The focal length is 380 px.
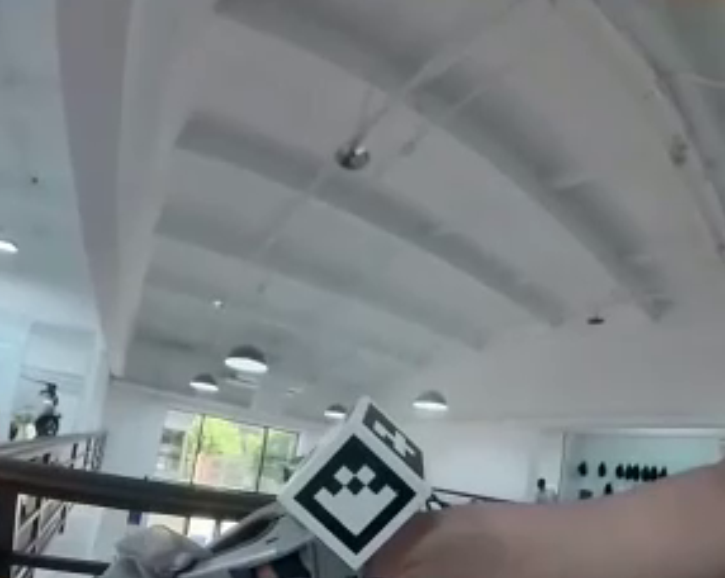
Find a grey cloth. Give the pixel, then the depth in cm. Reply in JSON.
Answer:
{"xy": [143, 556], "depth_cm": 19.3}

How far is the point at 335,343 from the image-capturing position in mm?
6402

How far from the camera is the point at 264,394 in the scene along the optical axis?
587.4 cm

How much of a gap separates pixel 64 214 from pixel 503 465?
6.994 m

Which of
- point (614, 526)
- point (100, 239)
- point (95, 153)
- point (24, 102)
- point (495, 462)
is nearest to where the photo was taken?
point (614, 526)

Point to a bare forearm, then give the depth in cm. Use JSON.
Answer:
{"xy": [614, 541], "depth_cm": 19.6}

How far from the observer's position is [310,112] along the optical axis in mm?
3174

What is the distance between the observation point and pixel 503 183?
3.662 metres

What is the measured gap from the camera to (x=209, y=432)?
5379 millimetres

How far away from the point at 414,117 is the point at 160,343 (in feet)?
16.893

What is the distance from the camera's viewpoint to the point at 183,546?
0.216m

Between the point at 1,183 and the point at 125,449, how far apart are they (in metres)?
4.245

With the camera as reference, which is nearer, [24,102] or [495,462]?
[24,102]

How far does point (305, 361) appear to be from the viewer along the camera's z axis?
6264 mm

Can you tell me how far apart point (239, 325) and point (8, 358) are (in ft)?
11.491

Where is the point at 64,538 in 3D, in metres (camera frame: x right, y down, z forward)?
(-2.439, 1.914, 2.061)

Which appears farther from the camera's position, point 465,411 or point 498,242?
point 465,411

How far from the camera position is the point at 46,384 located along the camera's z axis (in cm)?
391.3

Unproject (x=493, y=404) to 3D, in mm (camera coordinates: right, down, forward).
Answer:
(2064, 1677, 5744)
